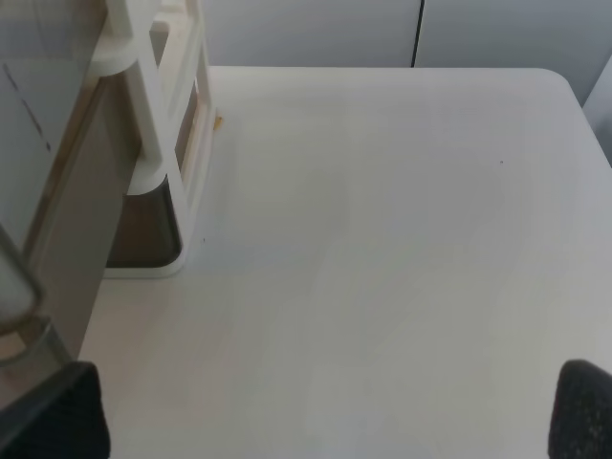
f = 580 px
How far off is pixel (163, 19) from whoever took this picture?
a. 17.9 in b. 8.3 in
a
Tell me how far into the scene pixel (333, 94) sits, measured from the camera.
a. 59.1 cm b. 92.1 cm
a
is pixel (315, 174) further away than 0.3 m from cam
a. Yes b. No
a
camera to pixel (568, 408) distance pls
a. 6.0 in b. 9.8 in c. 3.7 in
c
